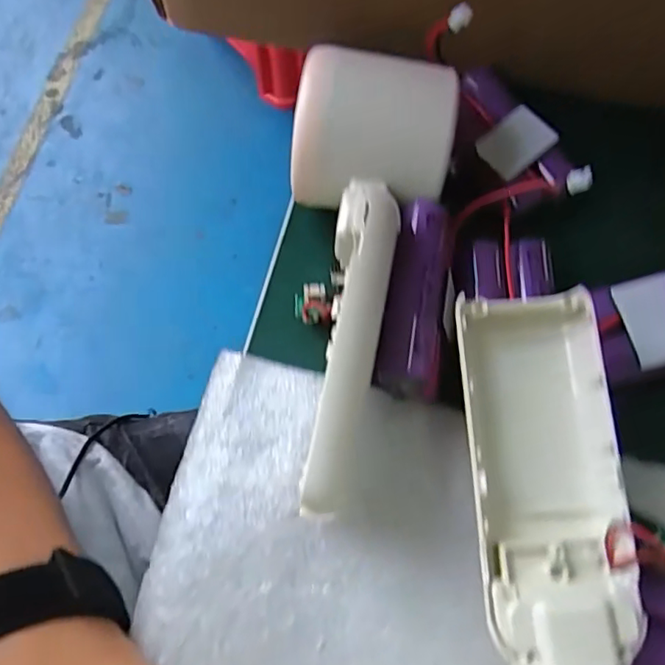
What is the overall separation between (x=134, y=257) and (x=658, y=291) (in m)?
0.951

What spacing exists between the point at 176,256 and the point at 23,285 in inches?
10.46

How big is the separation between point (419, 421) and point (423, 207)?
0.251 ft

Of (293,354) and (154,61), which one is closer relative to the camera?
(293,354)

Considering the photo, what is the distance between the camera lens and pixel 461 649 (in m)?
0.185

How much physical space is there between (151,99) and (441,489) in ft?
3.860

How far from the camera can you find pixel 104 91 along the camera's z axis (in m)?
1.150

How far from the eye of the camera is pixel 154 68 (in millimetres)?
1172

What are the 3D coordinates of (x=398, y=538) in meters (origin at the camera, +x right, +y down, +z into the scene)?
(0.022, 0.070, 0.196)

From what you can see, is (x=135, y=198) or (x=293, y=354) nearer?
(x=293, y=354)

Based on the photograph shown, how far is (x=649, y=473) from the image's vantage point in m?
0.202

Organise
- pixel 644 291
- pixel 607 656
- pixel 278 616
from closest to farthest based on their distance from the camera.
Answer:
1. pixel 607 656
2. pixel 278 616
3. pixel 644 291

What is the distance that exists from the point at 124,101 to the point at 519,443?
1206 millimetres

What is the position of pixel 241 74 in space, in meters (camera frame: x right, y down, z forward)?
(-0.177, -0.503, 1.136)

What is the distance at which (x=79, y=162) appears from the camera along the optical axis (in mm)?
1084

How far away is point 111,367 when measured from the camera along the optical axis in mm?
943

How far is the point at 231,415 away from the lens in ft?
0.708

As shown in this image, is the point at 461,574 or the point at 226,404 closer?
the point at 461,574

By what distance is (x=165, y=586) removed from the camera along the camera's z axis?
0.195 m

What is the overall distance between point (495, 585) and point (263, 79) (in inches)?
44.05

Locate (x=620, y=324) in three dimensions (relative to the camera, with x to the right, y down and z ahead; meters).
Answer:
(0.105, -0.003, 0.212)

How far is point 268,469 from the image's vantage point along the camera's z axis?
207 millimetres

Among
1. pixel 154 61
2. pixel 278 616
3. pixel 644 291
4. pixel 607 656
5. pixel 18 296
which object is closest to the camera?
pixel 607 656
